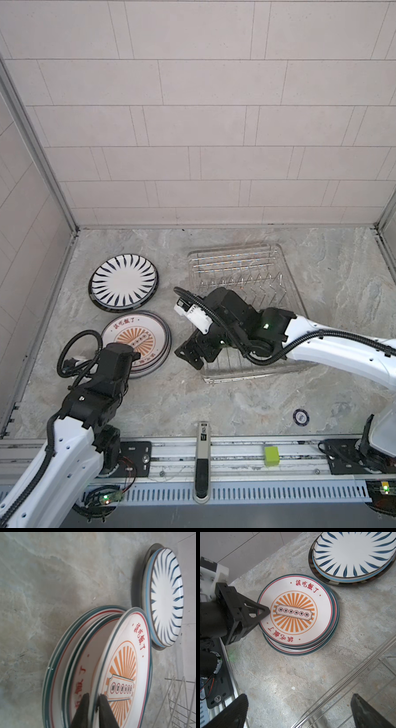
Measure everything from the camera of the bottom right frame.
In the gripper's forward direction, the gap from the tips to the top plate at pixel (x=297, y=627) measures 0.189 metres.
